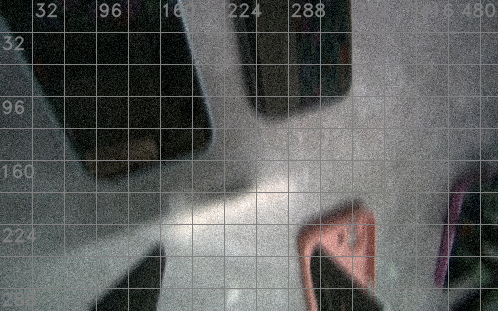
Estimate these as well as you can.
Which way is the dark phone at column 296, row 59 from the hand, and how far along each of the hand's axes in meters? Right 0.038 metres; up 0.091 metres; forward 0.063 metres
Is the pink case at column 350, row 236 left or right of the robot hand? Right
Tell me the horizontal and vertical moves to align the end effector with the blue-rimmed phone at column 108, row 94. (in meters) Left 0.065 metres; up 0.075 metres
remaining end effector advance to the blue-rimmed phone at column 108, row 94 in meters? 0.032 metres
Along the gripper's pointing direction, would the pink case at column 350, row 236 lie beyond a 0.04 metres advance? Yes
